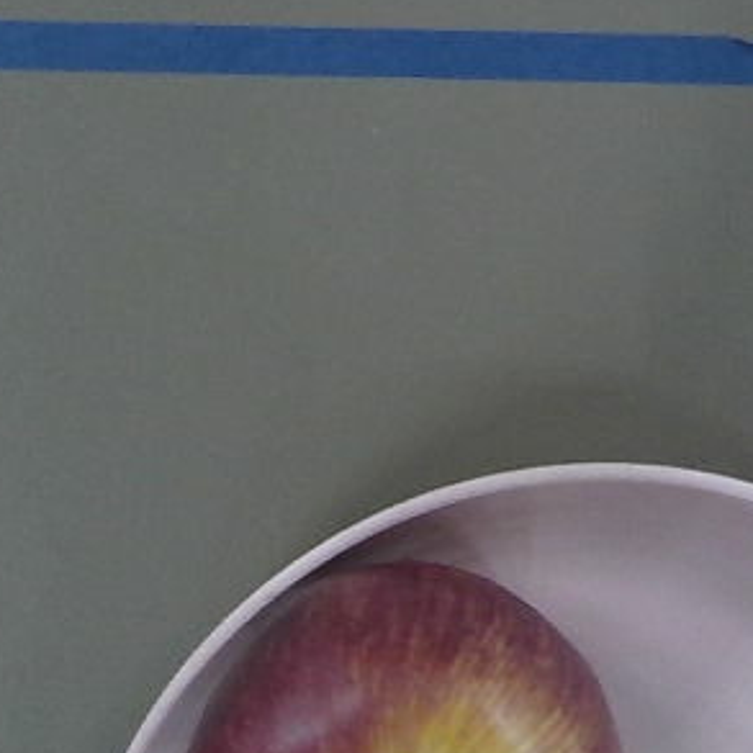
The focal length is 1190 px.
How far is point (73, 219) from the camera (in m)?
0.245
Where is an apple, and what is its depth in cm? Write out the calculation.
Pixel: (409, 720)
Opposite edges: (204, 714), (610, 714)
Size in pixels = 610 - 204 = 406 px
Actual size ≈ 6.7 cm
Distance from the camera = focal length * actual size / size in pixels = 1190 * 6.7 / 406 = 19.6 cm
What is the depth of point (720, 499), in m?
0.223
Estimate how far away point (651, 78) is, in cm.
24.3
